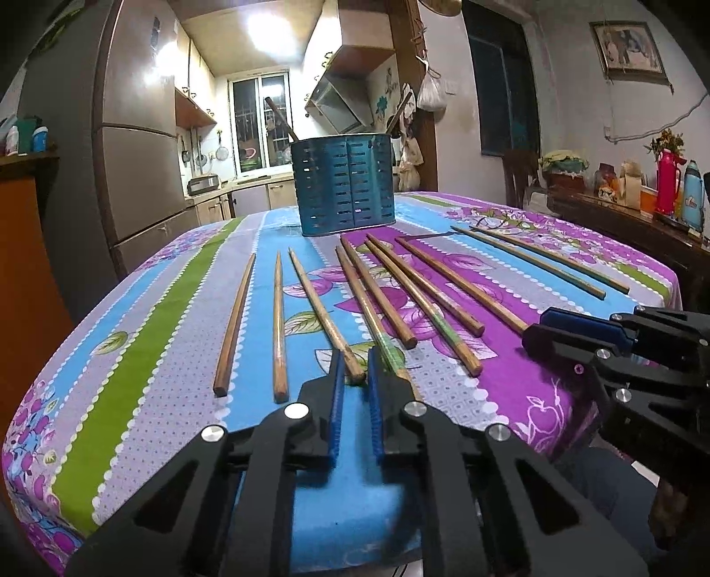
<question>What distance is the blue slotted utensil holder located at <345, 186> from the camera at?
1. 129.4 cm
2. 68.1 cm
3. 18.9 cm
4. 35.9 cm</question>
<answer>4. 35.9 cm</answer>
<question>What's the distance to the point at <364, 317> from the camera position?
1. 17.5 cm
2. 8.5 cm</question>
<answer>1. 17.5 cm</answer>
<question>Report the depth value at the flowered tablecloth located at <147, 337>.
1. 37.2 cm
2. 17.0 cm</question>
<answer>2. 17.0 cm</answer>
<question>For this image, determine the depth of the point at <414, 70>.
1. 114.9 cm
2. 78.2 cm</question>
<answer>1. 114.9 cm</answer>
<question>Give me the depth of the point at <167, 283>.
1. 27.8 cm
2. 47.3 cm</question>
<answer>1. 27.8 cm</answer>
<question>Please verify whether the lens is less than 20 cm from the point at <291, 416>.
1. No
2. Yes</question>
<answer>2. Yes</answer>
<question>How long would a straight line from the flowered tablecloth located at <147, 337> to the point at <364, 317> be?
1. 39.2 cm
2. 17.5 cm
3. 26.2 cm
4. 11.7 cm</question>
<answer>2. 17.5 cm</answer>
